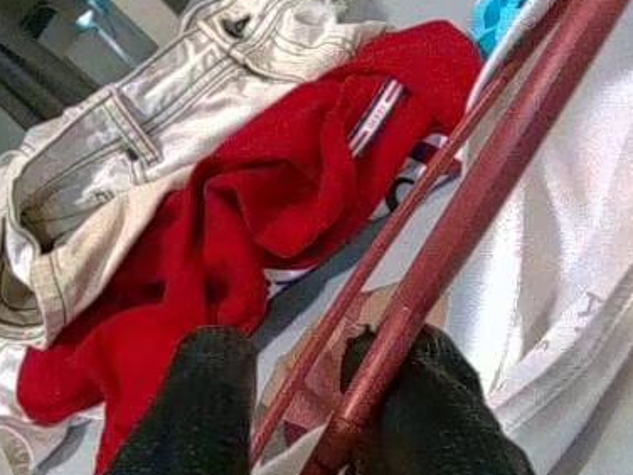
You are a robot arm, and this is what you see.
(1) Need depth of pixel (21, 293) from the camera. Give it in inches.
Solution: 16.7 inches
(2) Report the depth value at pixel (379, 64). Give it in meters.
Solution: 0.355 meters
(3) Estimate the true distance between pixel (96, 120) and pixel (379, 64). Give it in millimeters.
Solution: 167 millimeters
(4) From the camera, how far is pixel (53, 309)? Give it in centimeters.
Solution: 36.4 centimeters
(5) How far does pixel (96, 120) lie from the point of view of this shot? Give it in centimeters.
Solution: 39.4 centimeters
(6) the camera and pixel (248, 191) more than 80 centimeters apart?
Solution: no
